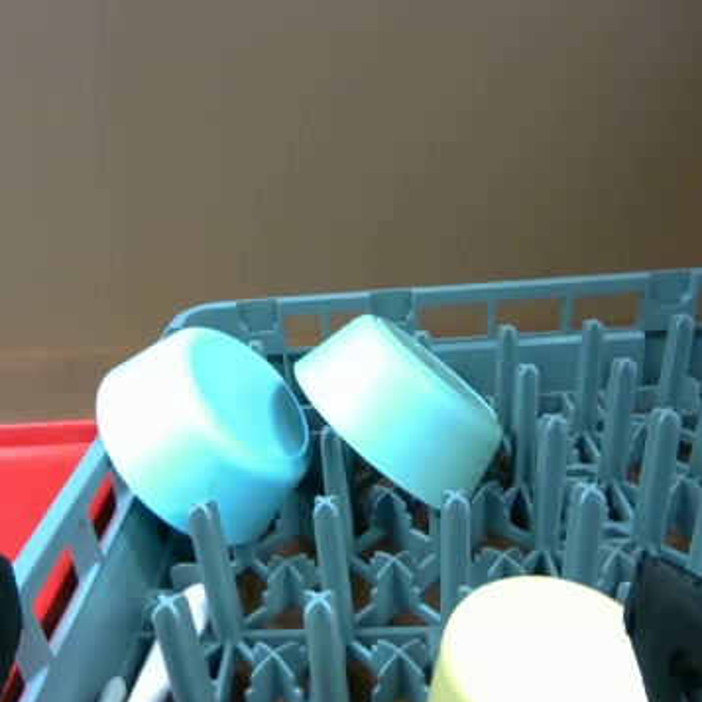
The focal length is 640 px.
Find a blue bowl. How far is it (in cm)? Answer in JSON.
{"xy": [203, 433], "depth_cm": 29.5}
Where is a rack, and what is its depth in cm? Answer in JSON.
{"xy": [685, 295], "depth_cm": 43.0}
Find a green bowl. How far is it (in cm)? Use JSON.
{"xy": [400, 404], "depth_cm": 30.1}
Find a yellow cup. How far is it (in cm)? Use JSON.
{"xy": [527, 640], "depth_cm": 16.5}
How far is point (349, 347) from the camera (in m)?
0.328
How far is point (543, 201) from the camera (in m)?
0.561
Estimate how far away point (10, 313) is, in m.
0.656
